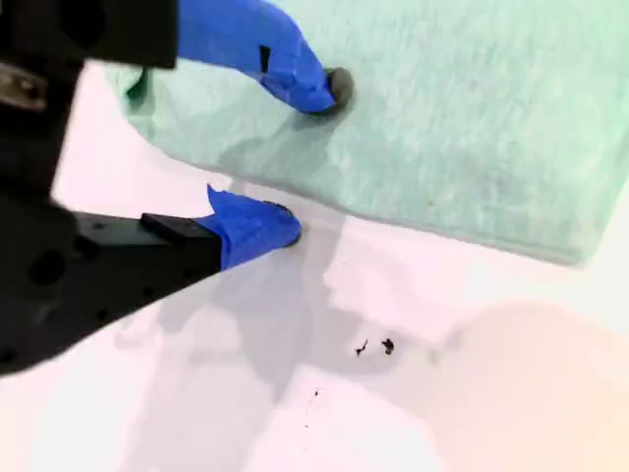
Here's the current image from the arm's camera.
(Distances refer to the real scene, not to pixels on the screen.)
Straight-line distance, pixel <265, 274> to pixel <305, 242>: 20 mm.
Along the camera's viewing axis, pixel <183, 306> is 163 mm out.
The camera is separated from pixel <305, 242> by 144 mm.
